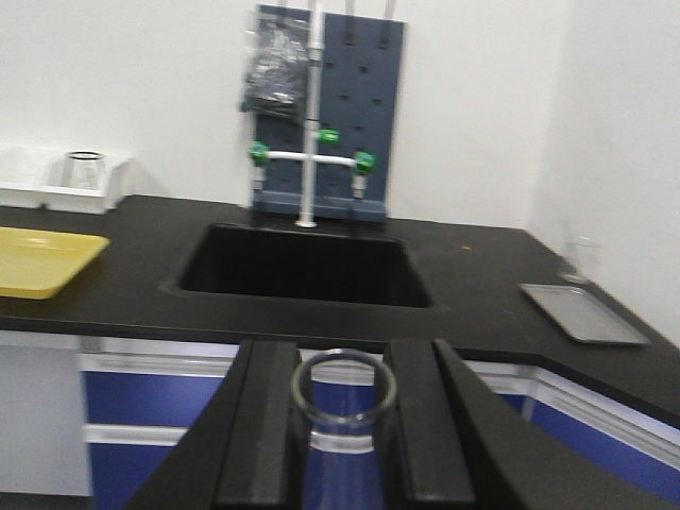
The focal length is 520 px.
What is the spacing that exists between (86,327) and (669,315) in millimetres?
1053

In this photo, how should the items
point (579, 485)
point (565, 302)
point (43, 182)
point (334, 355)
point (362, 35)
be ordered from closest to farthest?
point (579, 485), point (334, 355), point (565, 302), point (43, 182), point (362, 35)

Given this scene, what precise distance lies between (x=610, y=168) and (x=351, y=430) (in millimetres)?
1315

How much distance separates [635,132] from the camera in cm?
114.5

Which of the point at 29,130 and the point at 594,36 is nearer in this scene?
the point at 594,36

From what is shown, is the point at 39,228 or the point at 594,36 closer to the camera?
the point at 39,228

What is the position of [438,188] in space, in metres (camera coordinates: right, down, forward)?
(0.303, -0.152, 1.591)

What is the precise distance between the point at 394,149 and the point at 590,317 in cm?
72.7

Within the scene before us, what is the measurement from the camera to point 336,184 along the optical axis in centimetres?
153.3

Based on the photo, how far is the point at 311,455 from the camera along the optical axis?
3.98 inches

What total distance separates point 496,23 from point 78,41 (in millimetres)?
1124

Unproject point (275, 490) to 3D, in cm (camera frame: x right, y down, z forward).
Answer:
(-0.9, 3.7, 7.8)

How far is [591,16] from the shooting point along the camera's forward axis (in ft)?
4.413

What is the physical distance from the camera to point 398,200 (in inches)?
62.73

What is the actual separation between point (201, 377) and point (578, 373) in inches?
25.10

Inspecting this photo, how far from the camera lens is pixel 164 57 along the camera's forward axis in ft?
4.654

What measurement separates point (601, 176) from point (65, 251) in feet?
3.993

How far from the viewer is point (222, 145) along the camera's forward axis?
59.27 inches

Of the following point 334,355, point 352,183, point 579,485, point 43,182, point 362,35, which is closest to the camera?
point 579,485

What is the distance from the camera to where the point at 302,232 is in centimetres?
138.8

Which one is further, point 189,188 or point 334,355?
point 189,188

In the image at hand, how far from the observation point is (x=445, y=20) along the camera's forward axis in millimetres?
1440

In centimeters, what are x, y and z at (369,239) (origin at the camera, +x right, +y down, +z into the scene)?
(8.2, 0.3, 139.7)
